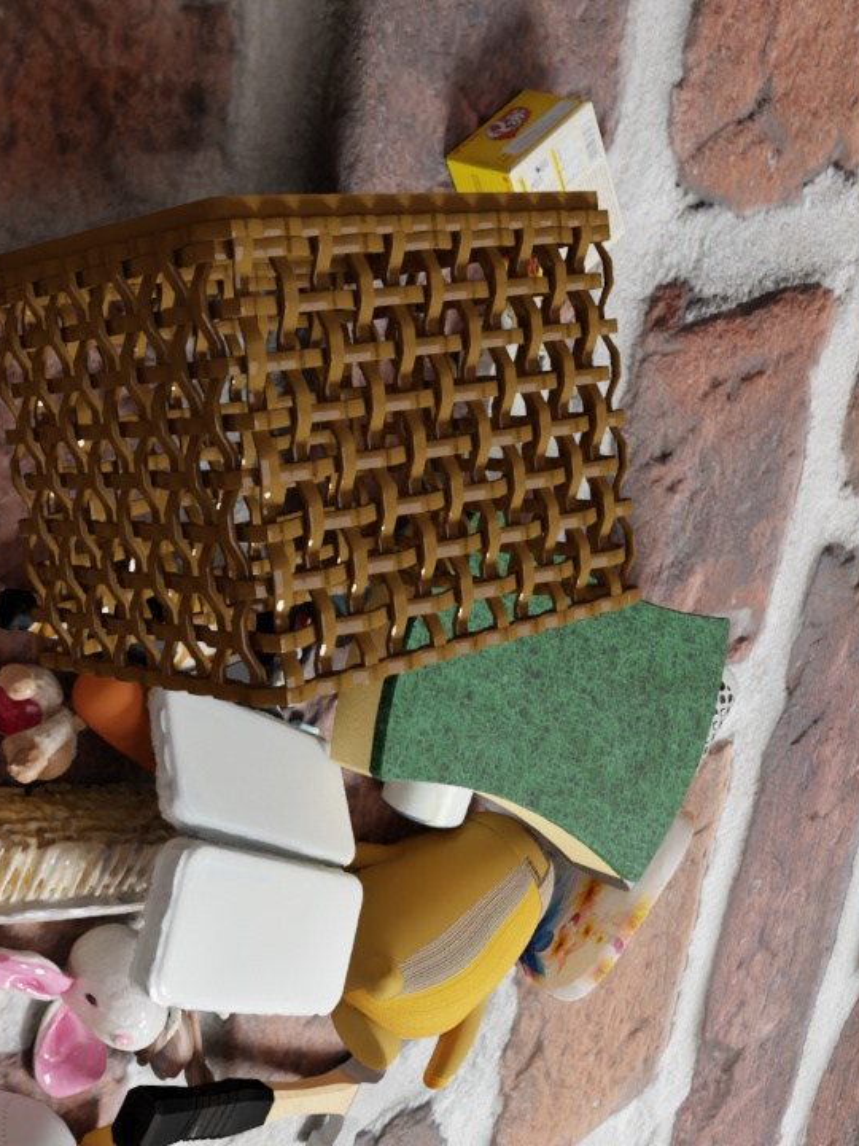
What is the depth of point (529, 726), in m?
0.96
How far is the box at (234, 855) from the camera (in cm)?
88.0
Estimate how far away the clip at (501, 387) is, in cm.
102.0
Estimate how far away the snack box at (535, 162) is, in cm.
96.2
